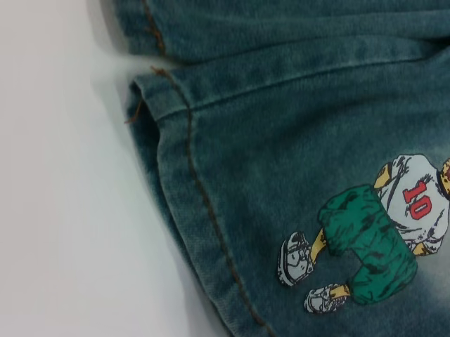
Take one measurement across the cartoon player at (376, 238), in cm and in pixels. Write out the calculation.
Real size ≈ 5.5 cm
Edges: (346, 190), (405, 285)
Apparent size = sqrt((405 - 346)^2 + (285 - 190)^2) = 112 px
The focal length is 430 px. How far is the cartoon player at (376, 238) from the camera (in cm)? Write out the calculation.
Distance = focal length * real size / apparent size = 430 * 5.5 / 112 = 21.1 cm
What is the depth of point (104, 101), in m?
0.17
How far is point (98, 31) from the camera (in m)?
0.17
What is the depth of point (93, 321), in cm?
15.7
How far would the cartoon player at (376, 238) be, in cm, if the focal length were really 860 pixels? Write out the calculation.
Distance = focal length * real size / apparent size = 860 * 5.5 / 112 = 42.2 cm
